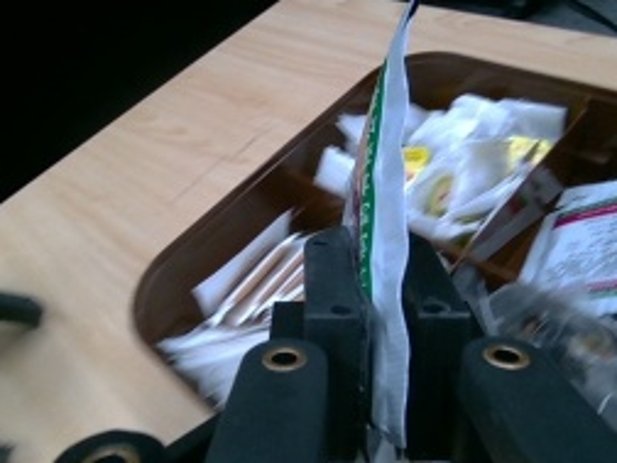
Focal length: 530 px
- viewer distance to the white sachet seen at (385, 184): 3 in.
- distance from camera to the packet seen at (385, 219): 3 in.
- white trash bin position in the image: Not visible.
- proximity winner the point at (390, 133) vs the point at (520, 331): The point at (390, 133).
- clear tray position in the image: No clear tray in view.
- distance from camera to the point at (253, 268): 11 in.
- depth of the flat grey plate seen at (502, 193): Not found.
